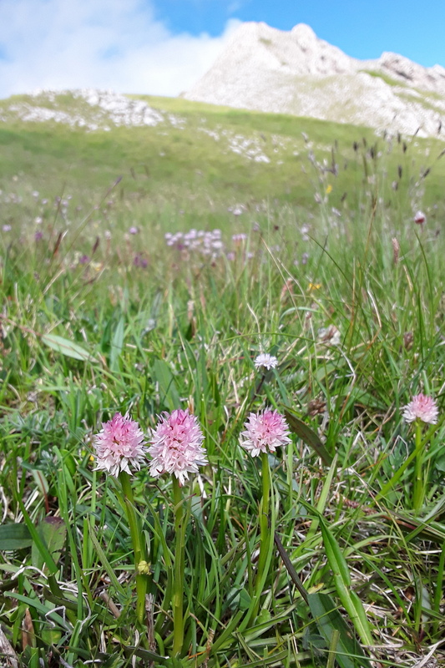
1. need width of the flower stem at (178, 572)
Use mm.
4 millimetres
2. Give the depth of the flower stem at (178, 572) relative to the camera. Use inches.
8.2 inches
